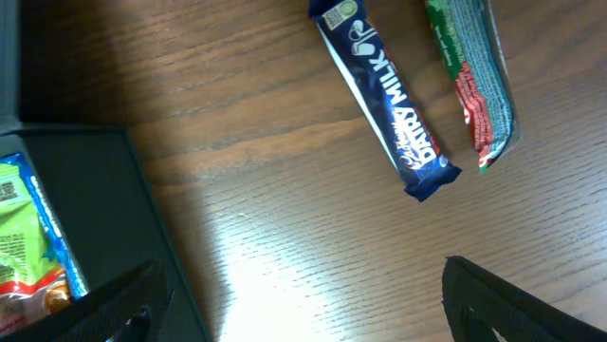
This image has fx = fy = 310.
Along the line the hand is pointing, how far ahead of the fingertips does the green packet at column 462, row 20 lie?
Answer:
0.126 m.
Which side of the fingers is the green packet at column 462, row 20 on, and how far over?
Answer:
0.093 m to the right.
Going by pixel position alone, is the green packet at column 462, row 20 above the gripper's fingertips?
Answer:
Yes.
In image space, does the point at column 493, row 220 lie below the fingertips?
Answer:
No.
